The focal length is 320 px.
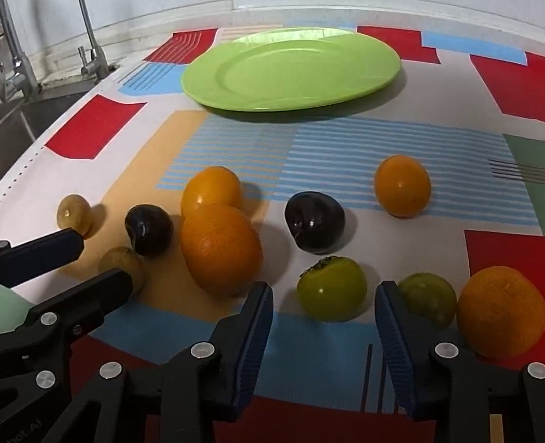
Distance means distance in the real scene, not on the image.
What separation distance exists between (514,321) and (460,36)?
40.1 cm

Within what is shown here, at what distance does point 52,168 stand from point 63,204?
11.1 centimetres

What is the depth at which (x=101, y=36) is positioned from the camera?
0.476 meters

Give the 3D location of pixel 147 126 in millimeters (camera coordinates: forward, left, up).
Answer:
(272, 119, 85)

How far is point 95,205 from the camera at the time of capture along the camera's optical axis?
20.9 cm

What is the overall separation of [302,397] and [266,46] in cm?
36.0

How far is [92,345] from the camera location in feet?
0.457

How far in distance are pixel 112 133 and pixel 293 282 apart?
0.236m

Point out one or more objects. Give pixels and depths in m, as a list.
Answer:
- green persimmon [332,288]: 0.120 m
- large orange [221,249]: 0.127 m

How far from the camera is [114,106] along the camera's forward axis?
0.313 metres

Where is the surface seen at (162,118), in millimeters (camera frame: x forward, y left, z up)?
(278, 107, 94)

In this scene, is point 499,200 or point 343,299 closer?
point 343,299

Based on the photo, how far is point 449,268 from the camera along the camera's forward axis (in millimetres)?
140

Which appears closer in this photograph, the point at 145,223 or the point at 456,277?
the point at 456,277

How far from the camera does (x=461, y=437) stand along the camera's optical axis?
0.139 ft

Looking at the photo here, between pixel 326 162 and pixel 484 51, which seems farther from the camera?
pixel 484 51

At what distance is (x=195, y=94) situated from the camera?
0.837 feet

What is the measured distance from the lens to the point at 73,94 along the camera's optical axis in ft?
1.476
